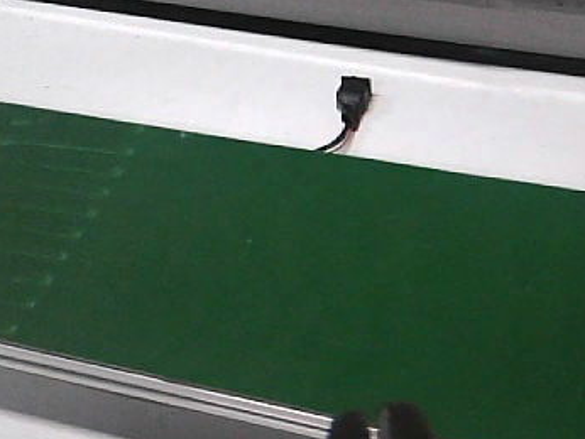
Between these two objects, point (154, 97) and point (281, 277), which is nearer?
point (281, 277)

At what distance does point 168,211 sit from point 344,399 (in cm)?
14.3

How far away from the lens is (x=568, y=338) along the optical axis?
34.5 centimetres

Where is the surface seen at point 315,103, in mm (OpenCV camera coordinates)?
(16, -79, 573)

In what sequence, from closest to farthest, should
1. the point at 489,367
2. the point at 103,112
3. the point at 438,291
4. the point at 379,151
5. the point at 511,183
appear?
the point at 489,367 < the point at 438,291 < the point at 511,183 < the point at 379,151 < the point at 103,112

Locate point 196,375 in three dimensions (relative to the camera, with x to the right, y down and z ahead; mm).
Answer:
(-41, 67, 360)

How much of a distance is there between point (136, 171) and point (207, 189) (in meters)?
0.04

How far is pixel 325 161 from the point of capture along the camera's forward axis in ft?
1.43

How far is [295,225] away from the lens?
409 mm

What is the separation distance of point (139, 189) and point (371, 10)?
23.7 cm

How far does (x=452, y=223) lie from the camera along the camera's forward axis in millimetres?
395

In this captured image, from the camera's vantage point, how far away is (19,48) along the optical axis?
660mm

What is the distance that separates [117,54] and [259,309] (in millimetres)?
328

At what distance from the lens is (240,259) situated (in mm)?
400

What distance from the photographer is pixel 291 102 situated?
57.7 cm

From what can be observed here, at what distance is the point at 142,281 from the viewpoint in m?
0.40

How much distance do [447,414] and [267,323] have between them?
0.297 feet

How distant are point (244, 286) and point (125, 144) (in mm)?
126

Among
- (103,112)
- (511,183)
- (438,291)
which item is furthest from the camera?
(103,112)

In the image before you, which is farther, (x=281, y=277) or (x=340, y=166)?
(x=340, y=166)

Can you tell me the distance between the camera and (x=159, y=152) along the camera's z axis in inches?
17.99

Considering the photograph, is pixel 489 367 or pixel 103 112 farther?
pixel 103 112

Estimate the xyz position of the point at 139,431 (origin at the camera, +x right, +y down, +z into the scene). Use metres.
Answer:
(-0.074, 0.103, 0.409)
